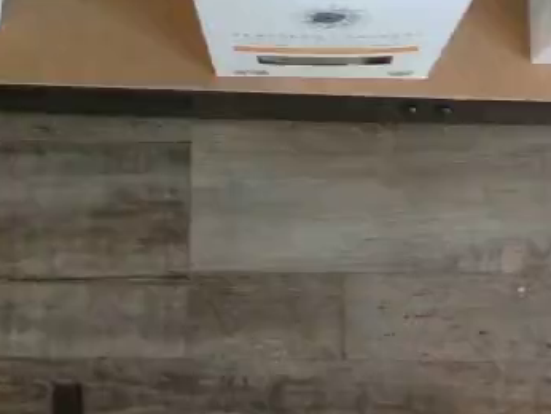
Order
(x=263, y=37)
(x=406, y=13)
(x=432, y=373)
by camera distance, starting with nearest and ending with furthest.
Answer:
(x=406, y=13) → (x=263, y=37) → (x=432, y=373)

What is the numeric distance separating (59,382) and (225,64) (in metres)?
0.23

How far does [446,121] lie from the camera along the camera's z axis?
0.60 m

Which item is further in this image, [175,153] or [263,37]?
[175,153]

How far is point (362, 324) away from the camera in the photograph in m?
0.59

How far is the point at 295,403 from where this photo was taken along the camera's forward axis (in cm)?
58.6

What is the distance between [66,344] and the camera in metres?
0.59

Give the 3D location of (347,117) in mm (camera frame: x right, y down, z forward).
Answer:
(45, -56, 599)

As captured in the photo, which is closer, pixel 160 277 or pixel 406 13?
pixel 406 13

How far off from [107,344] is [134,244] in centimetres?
6.3

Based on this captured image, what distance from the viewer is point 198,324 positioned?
592 millimetres

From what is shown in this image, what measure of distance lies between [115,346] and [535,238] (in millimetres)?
268

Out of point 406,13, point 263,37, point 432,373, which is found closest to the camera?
point 406,13

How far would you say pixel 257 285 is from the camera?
0.59 metres

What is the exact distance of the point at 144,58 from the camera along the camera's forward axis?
1.767ft

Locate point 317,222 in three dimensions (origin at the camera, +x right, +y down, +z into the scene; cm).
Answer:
(2.6, 0.9, 60.0)

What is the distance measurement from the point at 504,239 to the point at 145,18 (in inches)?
10.09

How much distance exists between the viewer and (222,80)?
0.54m

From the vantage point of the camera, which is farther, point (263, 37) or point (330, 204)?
point (330, 204)

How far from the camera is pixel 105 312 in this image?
1.949ft

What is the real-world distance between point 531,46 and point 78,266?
30.1cm

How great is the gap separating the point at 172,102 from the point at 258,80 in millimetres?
90

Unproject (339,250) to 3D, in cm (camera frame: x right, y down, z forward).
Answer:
(4.0, 2.7, 59.7)
